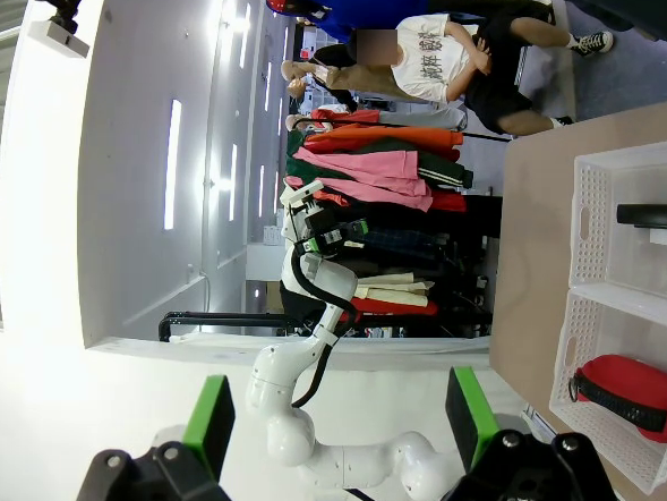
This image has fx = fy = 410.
**Question:** Tell me which of the point at 230,117 and the point at 144,77 is more distant from the lens. Return JSON.
**Answer:** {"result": "point at 230,117"}

**Question:** Check whether the point at 241,67 lies at a greater depth than the point at 146,70. Return JSON.
**Answer:** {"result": true}

**Question:** How far off is the point at 241,67 from the point at 44,13 (feet)? Round it. Return JSON.
**Answer:** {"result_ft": 10}

